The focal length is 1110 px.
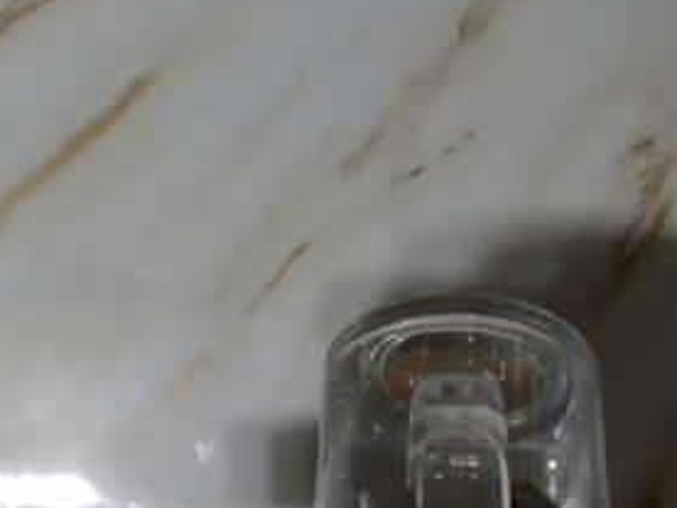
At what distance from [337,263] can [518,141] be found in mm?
91

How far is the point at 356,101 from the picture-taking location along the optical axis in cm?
45.4

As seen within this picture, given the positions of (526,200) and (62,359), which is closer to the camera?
(62,359)

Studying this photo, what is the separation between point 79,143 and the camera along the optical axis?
436mm

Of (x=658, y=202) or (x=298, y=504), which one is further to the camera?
(x=658, y=202)

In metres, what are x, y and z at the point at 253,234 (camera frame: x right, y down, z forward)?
(-0.034, -0.008, 0.441)

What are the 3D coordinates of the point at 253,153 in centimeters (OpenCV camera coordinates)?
(-3.4, -4.1, 44.6)

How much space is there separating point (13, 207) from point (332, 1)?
15.4cm

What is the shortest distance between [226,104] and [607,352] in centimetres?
18.3

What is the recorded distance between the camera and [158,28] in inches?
17.59

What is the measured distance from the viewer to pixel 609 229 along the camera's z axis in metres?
0.462

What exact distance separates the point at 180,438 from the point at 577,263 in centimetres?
17.5

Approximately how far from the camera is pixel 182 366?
43.1cm

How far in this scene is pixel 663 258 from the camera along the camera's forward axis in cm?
46.4

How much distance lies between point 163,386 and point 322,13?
0.542 ft

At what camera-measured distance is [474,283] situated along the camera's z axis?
451 mm

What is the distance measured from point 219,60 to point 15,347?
0.141m

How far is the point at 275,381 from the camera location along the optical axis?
0.435 m

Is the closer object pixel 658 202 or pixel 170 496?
pixel 170 496

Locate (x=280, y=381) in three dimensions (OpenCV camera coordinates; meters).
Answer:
(-0.023, 0.050, 0.436)

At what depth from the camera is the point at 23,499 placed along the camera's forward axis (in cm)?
41.7
